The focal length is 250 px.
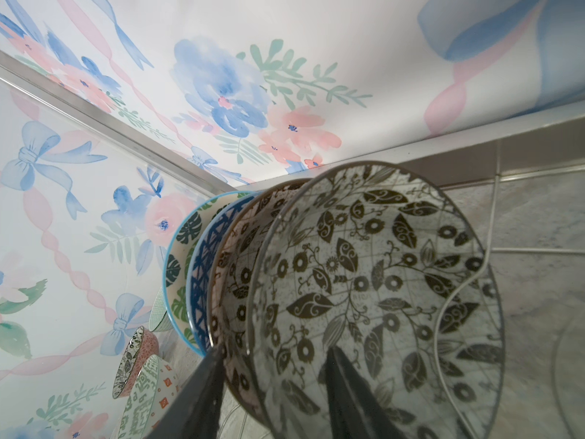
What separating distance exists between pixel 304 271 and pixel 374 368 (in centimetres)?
6.0

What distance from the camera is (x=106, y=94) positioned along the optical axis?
0.437 meters

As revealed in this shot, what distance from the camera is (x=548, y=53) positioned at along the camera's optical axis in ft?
0.535

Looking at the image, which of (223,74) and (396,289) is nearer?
(396,289)

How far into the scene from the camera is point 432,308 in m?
0.136

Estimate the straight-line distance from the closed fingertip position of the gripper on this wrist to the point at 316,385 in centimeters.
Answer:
3.7

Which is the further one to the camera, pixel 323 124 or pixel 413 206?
pixel 323 124

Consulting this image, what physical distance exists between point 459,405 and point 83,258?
70.9 cm

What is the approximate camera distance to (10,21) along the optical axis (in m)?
0.334

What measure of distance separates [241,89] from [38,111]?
535 mm

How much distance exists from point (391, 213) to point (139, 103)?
0.478 m

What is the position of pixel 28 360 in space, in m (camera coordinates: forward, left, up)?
(0.482, 0.564, -0.283)

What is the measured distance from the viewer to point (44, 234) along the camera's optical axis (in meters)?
0.499

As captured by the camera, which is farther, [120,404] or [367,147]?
[120,404]

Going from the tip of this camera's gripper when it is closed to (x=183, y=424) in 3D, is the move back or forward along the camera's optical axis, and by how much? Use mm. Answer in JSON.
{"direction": "back", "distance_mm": 40}

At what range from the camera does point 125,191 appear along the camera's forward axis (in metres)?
0.593

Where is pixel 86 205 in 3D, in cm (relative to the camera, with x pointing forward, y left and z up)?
(54.5, 48.8, 3.1)

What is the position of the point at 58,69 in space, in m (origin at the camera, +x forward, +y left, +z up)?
(0.415, 0.426, 0.256)

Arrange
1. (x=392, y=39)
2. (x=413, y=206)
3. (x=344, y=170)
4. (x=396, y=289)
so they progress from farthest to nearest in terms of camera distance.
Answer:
1. (x=392, y=39)
2. (x=396, y=289)
3. (x=413, y=206)
4. (x=344, y=170)

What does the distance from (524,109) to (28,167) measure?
2.599ft

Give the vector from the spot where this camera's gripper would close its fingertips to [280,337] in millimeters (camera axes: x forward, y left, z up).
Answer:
(22, -2, -2)

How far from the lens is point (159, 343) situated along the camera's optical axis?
1.725ft

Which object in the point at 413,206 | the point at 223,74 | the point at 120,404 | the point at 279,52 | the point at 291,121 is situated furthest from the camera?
the point at 120,404

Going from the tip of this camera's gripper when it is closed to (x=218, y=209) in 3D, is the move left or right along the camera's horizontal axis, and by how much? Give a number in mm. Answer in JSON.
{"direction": "left", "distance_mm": 51}

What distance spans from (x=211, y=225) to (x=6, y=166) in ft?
2.098

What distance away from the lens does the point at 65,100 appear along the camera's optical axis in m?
0.500

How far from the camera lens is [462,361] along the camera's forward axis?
0.121m
